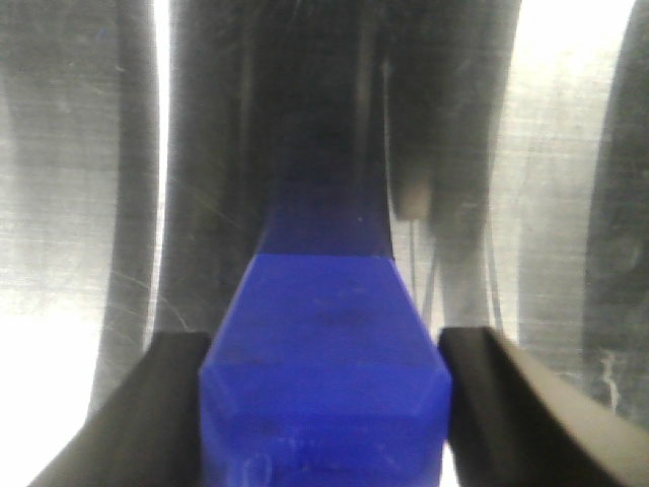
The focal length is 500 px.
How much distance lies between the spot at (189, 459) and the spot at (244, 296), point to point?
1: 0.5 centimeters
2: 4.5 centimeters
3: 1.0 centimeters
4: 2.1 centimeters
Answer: 2
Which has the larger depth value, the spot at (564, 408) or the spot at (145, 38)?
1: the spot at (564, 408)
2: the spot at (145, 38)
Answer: 2
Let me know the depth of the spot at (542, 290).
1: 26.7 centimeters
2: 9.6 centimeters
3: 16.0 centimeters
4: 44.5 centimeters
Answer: 3
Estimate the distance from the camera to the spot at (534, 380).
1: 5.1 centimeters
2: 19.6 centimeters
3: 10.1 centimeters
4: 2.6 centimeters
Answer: 3
